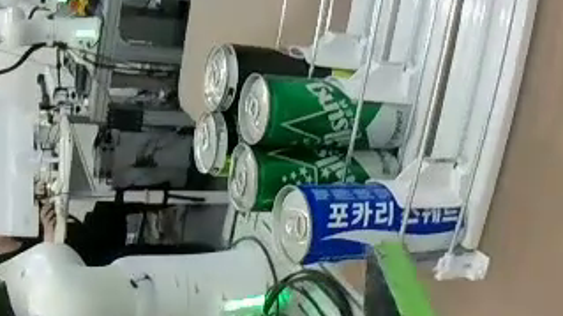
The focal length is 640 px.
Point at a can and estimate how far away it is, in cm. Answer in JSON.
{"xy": [322, 223], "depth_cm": 39.1}
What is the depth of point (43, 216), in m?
2.89
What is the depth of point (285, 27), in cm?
74.6
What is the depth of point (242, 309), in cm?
100.7
